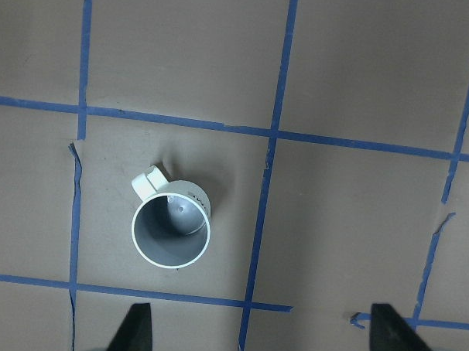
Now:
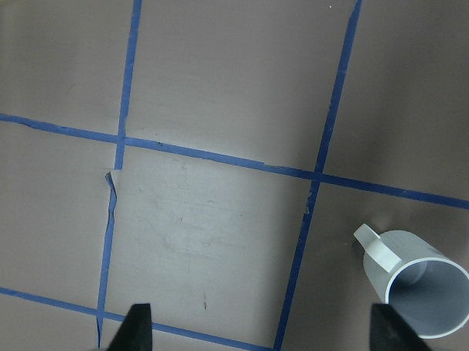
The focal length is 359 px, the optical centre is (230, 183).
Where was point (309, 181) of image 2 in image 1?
[267, 138]
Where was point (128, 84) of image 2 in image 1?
[86, 54]
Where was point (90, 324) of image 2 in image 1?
[63, 298]
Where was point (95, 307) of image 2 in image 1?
[67, 280]
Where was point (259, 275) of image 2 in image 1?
[227, 232]
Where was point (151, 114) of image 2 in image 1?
[111, 82]
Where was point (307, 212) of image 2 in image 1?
[267, 167]
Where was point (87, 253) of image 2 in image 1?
[55, 226]
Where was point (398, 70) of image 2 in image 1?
[338, 31]
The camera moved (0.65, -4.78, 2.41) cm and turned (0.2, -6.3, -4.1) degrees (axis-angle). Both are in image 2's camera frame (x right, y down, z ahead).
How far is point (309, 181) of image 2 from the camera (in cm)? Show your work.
Same point in image 1: (267, 138)
Lens distortion: small
Without the rotation = (267, 138) rotated by (-0.2, 6.3, 4.1) degrees = (311, 143)
Shift in y = 143 - 181 = -38 px
Pixels from centre = 143 - 183 = -40 px
Depth = (focal length * move down - pixels from centre * move ahead) / shift = (359 * (-4.78) - (-40) * 2.41) / (-38) = (-1716.02 - (-96.4)) / (-38) = -1619.62 / (-38) = 42.6 cm
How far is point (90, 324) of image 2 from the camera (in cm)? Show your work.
Same point in image 1: (63, 298)
Lens distortion: small
Without the rotation = (63, 298) rotated by (-0.2, 6.3, 4.1) degrees = (101, 284)
Shift in y = 284 - 324 = -40 px
Pixels from centre = 284 - 183 = 101 px
Depth = (focal length * move down - pixels from centre * move ahead) / shift = (359 * (-4.78) - 101 * 2.41) / (-40) = (-1716.02 - 243.41) / (-40) = -1959.43 / (-40) = 49.0 cm
